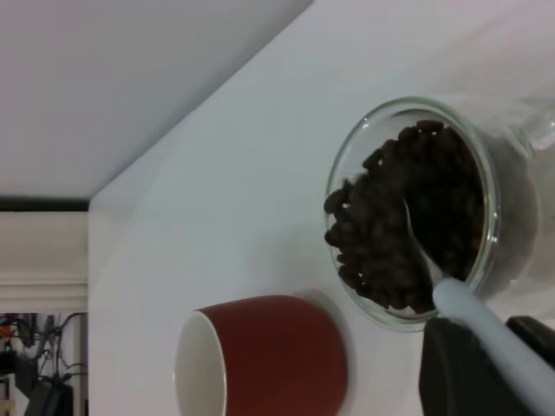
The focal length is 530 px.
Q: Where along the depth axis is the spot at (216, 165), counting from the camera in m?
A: 0.506 meters
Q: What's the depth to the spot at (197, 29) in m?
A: 0.427 meters
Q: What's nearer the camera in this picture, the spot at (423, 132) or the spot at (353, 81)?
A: The spot at (423, 132)
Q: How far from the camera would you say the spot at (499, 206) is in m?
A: 0.168 meters
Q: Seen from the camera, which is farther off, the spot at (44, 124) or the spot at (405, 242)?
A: The spot at (44, 124)
